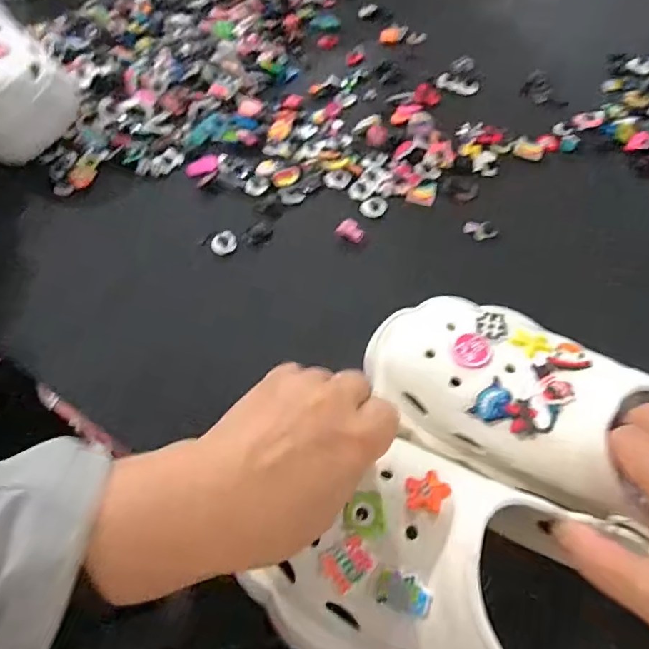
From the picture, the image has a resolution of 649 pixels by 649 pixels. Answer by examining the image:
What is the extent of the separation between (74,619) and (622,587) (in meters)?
0.360

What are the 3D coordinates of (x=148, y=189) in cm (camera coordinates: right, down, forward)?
(-18.7, -14.5, 51.0)

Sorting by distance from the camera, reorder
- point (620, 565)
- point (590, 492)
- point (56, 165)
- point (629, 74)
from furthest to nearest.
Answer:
point (629, 74) > point (56, 165) > point (590, 492) > point (620, 565)

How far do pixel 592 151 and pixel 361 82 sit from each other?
28.7cm

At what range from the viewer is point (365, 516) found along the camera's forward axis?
0.265 meters

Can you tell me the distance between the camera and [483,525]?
0.233 meters

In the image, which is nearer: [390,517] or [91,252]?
[390,517]

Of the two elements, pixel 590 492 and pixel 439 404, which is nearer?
pixel 590 492

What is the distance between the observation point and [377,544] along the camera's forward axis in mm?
256

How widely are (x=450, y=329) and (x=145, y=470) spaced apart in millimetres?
203

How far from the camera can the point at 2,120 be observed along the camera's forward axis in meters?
0.441

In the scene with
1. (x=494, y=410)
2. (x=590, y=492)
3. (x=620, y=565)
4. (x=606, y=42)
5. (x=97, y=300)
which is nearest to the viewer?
(x=620, y=565)

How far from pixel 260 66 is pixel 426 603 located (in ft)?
1.997

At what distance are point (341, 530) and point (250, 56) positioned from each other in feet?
1.958

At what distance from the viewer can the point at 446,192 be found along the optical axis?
48.6 cm

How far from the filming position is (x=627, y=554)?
21.8 centimetres

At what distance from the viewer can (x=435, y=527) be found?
24.8 cm

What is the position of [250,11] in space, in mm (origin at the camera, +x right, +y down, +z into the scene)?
(-108, -458, 677)

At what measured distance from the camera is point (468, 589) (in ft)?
0.742

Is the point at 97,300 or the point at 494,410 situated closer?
the point at 494,410

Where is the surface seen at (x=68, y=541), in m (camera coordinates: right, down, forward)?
(-0.089, 0.076, 0.177)

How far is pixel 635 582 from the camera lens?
0.697ft

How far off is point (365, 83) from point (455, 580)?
0.559m
